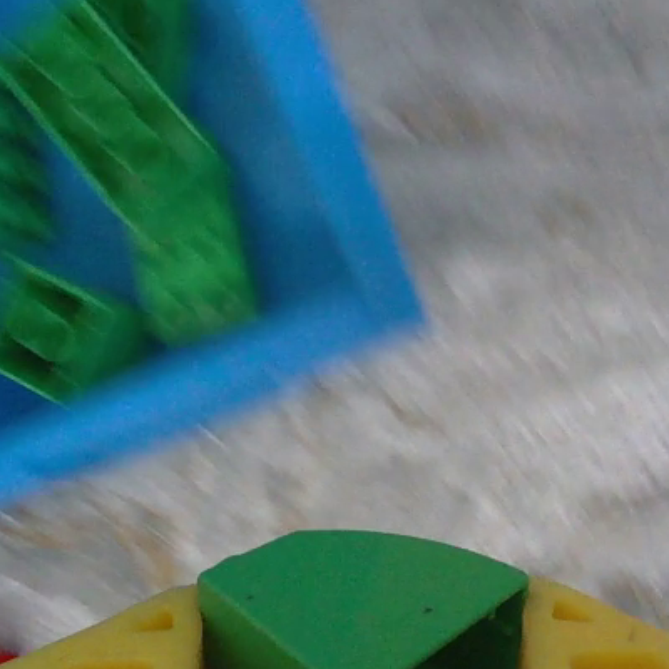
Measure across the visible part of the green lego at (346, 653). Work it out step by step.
Physical size ≈ 3.5 cm
Opposite edges: (204, 653), (519, 653)
Apparent size = 519 - 204 = 315 px
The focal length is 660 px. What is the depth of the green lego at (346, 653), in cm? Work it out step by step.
Distance from the camera = focal length × physical size / apparent size = 660 × 3.5 / 315 = 7.3 cm
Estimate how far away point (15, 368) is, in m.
0.189
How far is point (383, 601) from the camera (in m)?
0.077
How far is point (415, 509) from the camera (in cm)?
21.3
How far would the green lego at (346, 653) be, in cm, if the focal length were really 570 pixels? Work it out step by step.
Distance from the camera = focal length × physical size / apparent size = 570 × 3.5 / 315 = 6.3 cm
